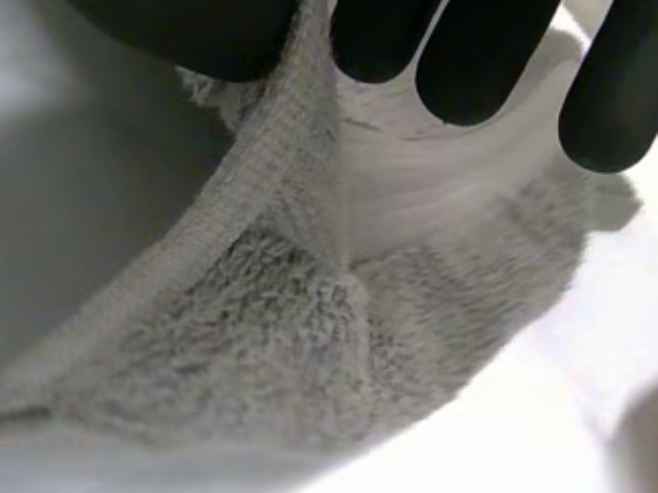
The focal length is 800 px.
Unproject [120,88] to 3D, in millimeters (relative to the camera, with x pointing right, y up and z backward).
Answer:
(-58, 44, -221)

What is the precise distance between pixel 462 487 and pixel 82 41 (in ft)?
0.544

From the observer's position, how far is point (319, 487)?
0.202m

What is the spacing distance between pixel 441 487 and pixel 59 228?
0.125 m

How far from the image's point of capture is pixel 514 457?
0.856 feet

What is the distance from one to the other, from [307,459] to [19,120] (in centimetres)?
10.8

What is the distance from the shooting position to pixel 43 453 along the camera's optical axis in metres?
0.161

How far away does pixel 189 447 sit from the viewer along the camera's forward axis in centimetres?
18.3

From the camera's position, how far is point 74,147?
20.0 cm

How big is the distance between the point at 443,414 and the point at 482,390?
25mm

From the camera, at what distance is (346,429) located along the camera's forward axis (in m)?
0.214

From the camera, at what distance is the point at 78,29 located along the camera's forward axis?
0.727 ft

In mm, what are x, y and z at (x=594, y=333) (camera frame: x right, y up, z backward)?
(113, -37, -343)

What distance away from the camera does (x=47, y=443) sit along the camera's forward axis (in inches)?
6.39

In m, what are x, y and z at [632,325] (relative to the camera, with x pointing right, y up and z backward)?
(0.142, -0.037, -0.376)

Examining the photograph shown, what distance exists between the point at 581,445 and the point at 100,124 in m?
0.198

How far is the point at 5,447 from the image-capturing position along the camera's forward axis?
6.16 inches
